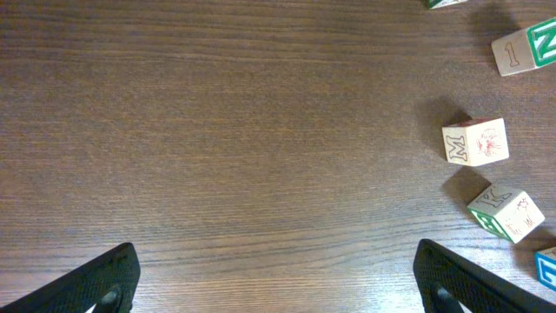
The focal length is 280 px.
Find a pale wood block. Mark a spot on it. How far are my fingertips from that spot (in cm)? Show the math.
Where the fingertips would meet: pixel (276, 257), depth ≈ 9.5 cm
Pale wood block: pixel (505, 209), depth ≈ 21.2 cm
Ahead = object depth - fingertip depth = 21.2 - 9.5 = 11.7 cm
Right of the fingertips ≈ 17.3 cm
Down from the fingertips ≈ 0.6 cm
Total distance = √(ahead² + right² + down²) = √(11.7² + 17.3² + 0.6²) = 20.9 cm
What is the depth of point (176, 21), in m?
0.215
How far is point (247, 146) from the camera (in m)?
0.226
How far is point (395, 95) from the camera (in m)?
0.230
